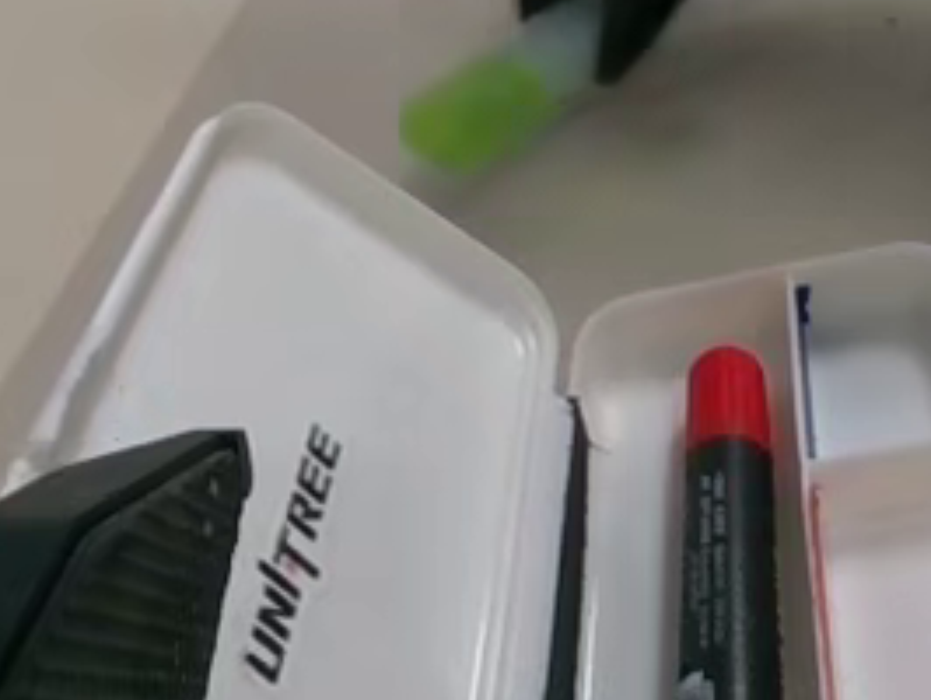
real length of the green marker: 6.0cm
